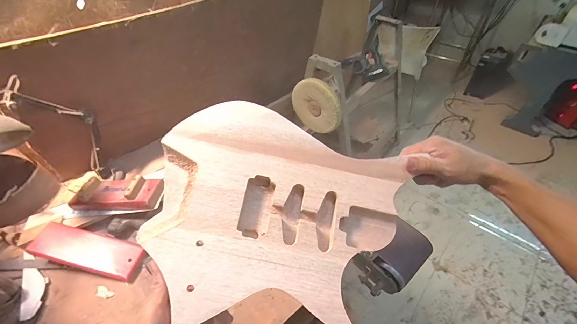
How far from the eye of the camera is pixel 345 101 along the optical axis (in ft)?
4.564

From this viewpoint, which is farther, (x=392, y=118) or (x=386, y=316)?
(x=392, y=118)

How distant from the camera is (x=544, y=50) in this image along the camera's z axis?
172.3 cm

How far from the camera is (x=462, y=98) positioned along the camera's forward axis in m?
2.431

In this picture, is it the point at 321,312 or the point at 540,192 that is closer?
the point at 321,312

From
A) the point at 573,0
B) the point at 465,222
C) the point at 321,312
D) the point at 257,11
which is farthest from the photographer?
the point at 573,0

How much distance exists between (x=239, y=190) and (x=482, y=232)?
5.627 feet

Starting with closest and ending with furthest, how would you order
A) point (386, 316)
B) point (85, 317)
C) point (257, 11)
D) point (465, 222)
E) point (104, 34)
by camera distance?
point (85, 317) → point (104, 34) → point (257, 11) → point (386, 316) → point (465, 222)

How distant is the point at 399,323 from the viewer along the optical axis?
1.290 metres

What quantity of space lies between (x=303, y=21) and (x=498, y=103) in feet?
6.295

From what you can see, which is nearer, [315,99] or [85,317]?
[85,317]

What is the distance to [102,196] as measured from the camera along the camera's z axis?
0.869 m

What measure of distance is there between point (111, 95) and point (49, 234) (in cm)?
45.1

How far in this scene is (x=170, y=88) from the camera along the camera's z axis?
99.3cm

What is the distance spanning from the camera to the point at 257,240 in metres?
0.356

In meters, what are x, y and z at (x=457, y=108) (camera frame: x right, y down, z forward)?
(1.453, -0.462, 2.363)

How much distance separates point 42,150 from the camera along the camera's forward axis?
92.8 centimetres

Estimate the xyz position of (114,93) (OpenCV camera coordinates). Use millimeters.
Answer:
(-566, -224, 893)

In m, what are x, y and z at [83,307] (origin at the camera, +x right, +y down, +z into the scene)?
(-0.533, 0.378, 0.714)

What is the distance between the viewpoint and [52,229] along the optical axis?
0.799m

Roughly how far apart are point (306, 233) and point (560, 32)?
2129 mm

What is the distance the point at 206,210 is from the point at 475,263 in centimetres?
160.8

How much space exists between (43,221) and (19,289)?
0.202m
